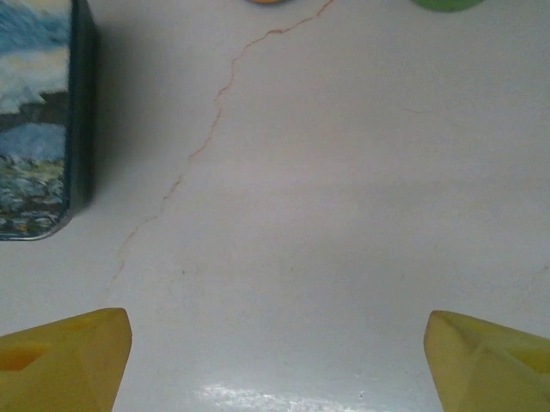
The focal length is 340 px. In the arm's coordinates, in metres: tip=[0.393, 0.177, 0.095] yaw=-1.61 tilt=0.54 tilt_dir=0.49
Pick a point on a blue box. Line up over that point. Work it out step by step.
Blue box: at (48, 36)
Spot straight below the gripper: (322, 274)
Offset right in the image ≈ -0.103 m
Offset up in the image ≈ 0.103 m
Image right, in the arm's axes = (cos(yaw), sin(yaw)) = (cos(-1.61), sin(-1.61)) = (-0.039, -0.999)
Image up, in the arm's axes = (-sin(yaw), cos(yaw)) = (0.999, -0.039)
Move = offset right × image right + offset up × image up = -0.103 × (-0.039, -0.999) + 0.103 × (0.999, -0.039) = (0.107, 0.099) m
Goal = tip + move = (0.393, 0.177) + (0.107, 0.099) = (0.500, 0.276) m
Distance to move = √(0.107² + 0.099²) = 0.146 m
Lined up before moving (within 0.02 m)? 0.146 ≥ 0.02, so no
